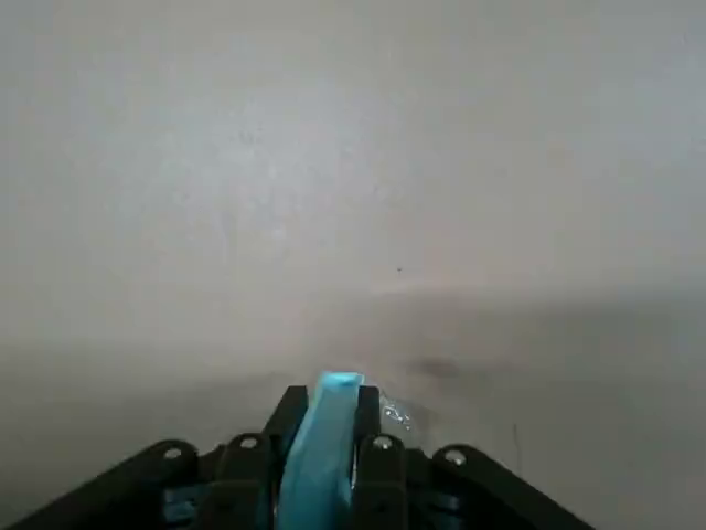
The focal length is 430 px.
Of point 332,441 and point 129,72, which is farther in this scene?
point 129,72

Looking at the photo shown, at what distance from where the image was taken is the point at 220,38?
0.258 m

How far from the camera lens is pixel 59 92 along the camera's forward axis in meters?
0.274

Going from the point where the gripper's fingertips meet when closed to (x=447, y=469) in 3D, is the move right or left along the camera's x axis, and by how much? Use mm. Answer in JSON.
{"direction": "right", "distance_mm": 30}

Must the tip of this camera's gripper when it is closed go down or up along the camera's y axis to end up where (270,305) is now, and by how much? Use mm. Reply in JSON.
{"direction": "up", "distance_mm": 29}

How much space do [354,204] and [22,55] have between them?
23.7 centimetres

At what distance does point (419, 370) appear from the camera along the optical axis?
10.17 inches

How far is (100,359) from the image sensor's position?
285 millimetres

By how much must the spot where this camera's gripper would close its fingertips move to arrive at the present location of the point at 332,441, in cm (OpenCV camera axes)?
(0.2, 0.1, -2.7)

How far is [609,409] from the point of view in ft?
0.807

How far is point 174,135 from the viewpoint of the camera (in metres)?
0.266

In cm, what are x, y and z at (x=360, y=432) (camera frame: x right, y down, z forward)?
(0.1, 4.4, 11.8)

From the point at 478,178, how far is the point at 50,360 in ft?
0.999

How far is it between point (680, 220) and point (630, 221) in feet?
0.084

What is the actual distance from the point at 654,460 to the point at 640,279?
106 millimetres

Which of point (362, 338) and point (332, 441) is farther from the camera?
point (362, 338)

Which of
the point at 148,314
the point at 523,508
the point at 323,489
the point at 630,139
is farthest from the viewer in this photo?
the point at 148,314

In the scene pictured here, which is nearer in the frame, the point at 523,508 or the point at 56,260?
the point at 523,508

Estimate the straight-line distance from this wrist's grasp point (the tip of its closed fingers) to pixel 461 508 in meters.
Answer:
0.068

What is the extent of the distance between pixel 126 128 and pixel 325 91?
13.0 cm

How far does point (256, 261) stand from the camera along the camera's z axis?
0.872 feet

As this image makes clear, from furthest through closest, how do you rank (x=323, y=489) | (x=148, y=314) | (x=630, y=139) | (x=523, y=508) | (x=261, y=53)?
(x=148, y=314)
(x=261, y=53)
(x=630, y=139)
(x=323, y=489)
(x=523, y=508)

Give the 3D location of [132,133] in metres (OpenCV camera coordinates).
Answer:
(-0.141, -0.088, 0.270)

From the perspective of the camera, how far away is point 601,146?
23.6 centimetres

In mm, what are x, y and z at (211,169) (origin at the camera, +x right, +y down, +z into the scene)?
(-89, -63, 265)

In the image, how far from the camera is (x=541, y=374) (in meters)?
0.250

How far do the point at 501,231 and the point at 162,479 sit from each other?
20.9 cm
